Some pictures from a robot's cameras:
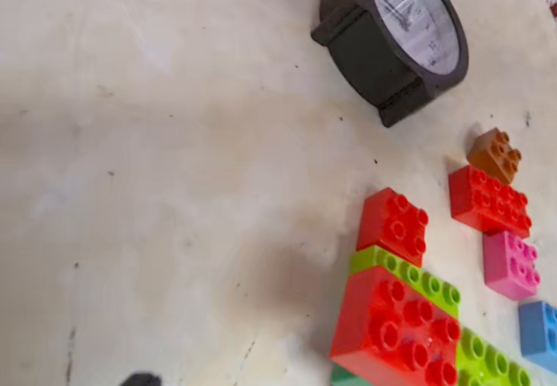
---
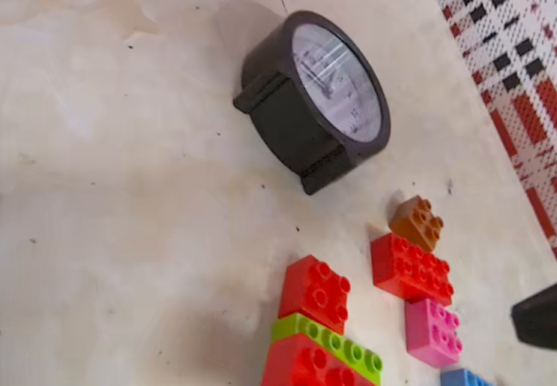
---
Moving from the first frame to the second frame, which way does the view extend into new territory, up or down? Up
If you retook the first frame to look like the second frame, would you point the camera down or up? Up
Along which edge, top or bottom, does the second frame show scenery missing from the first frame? Top
